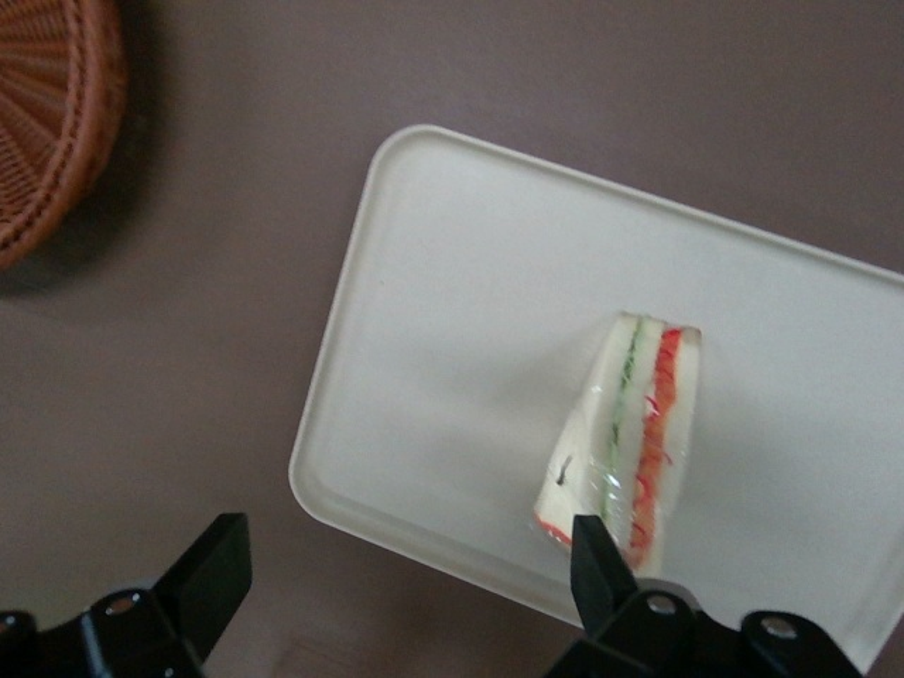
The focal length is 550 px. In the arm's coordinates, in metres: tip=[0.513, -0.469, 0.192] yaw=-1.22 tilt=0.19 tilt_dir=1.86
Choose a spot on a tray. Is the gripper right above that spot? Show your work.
Tray: at (495, 262)
Spot straight below the gripper: (489, 385)
Offset right in the picture ≈ 0.004 m
Offset up in the picture ≈ 0.076 m
Picture right, in the arm's axes = (cos(yaw), sin(yaw)) = (cos(-1.22), sin(-1.22)) = (0.344, -0.939)
Picture up, in the arm's axes = (-sin(yaw), cos(yaw)) = (0.939, 0.344)
Move = offset right × picture right + offset up × picture up = 0.004 × (0.344, -0.939) + 0.076 × (0.939, 0.344) = (0.073, 0.022) m
Goal = tip + move = (0.513, -0.469) + (0.073, 0.022) = (0.586, -0.447) m
Length of the move = √(0.073² + 0.022²) = 0.076 m
Lined up (within 0.02 m)? 0.076 ≥ 0.02, so no
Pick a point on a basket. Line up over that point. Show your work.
Basket: at (43, 130)
Spot straight below the gripper: (489, 385)
Offset right in the picture ≈ -0.290 m
Offset up in the picture ≈ 0.166 m
Picture right, in the arm's axes = (cos(yaw), sin(yaw)) = (cos(-1.22), sin(-1.22)) = (0.344, -0.939)
Picture up, in the arm's axes = (-sin(yaw), cos(yaw)) = (0.939, 0.344)
Move = offset right × picture right + offset up × picture up = -0.290 × (0.344, -0.939) + 0.166 × (0.939, 0.344) = (0.056, 0.329) m
Goal = tip + move = (0.513, -0.469) + (0.056, 0.329) = (0.569, -0.140) m
Length of the move = √(0.056² + 0.329²) = 0.334 m
Lined up to begin with (within 0.02 m)? 0.334 ≥ 0.02, so no
